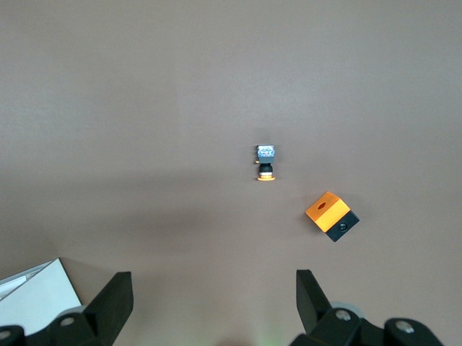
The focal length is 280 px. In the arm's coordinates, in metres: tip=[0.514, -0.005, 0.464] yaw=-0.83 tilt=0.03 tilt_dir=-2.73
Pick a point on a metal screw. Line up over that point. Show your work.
Metal screw: at (403, 326)
Going straight down, the gripper lands at: (227, 171)
Gap right in the image ≈ 0.069 m
Gap up in the image ≈ 0.017 m (measured in the arm's xy plane; from this camera angle, the point appears below the landing spot)
Image right, in the arm's axes = (cos(yaw), sin(yaw)) = (cos(-0.83), sin(-0.83)) = (0.675, -0.738)
Image up, in the arm's axes = (-sin(yaw), cos(yaw)) = (0.738, 0.675)
Move = gap right × image right + gap up × image up = 0.069 × (0.675, -0.738) + 0.017 × (0.738, 0.675) = (0.059, -0.039) m
Goal = tip + move = (0.514, -0.005) + (0.059, -0.039) = (0.573, -0.044) m
Length of the move = √(0.059² + (-0.039)²) = 0.071 m
Lined up already (within 0.02 m)? 0.071 ≥ 0.02, so no
